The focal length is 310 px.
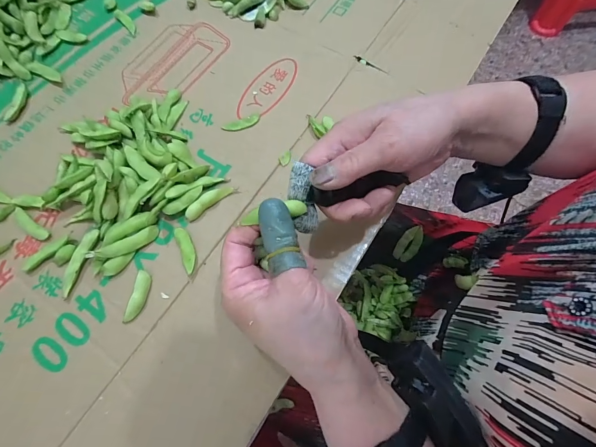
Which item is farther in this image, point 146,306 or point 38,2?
point 38,2

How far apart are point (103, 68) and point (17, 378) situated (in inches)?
12.87

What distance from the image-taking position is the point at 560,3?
1.173 meters

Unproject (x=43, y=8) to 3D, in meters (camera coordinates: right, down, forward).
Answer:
(-0.313, -0.265, 0.386)

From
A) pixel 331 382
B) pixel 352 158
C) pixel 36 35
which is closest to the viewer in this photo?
pixel 331 382

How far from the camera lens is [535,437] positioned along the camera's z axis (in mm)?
175

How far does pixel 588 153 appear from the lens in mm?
256

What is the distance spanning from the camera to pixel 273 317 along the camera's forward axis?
0.616 feet

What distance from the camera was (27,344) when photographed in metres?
0.260

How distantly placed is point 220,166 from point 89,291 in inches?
6.41

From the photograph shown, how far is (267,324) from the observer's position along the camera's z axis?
18.9 cm

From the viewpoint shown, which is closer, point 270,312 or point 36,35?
point 270,312

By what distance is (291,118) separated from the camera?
33.8cm

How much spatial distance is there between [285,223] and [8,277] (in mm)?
266

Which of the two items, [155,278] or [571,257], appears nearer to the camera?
[571,257]

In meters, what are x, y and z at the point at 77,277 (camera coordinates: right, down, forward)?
(-0.195, 0.048, 0.278)

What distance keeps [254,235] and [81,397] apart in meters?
0.190

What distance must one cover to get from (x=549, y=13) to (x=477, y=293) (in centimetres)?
147.4

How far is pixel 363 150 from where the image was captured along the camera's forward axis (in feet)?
0.675

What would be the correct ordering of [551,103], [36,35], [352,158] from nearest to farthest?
1. [352,158]
2. [551,103]
3. [36,35]

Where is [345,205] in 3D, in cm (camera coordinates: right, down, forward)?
(3.4, -1.3, 22.5)

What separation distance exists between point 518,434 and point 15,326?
0.379 metres

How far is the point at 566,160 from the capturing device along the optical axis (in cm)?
26.7
